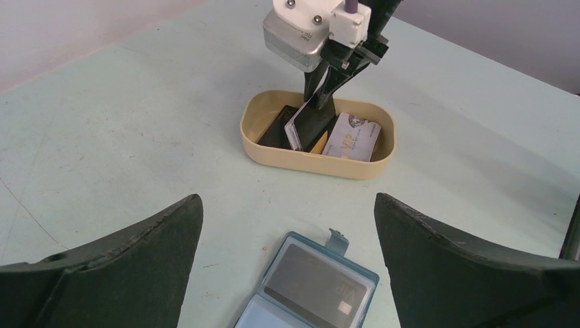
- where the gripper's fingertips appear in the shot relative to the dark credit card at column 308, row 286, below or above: above
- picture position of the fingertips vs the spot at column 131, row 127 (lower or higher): lower
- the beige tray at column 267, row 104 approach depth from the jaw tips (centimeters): 24
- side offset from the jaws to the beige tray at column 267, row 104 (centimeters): left: 3
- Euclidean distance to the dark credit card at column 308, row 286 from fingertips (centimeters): 16
